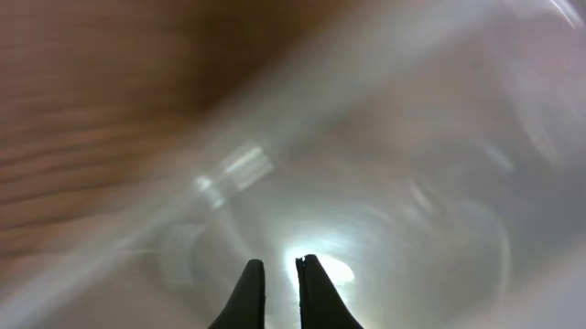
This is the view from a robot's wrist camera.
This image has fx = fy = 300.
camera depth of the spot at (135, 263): 17 cm
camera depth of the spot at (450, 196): 17 cm
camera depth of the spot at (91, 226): 17 cm
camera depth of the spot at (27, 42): 15 cm
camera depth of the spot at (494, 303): 19 cm
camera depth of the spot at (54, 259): 17 cm
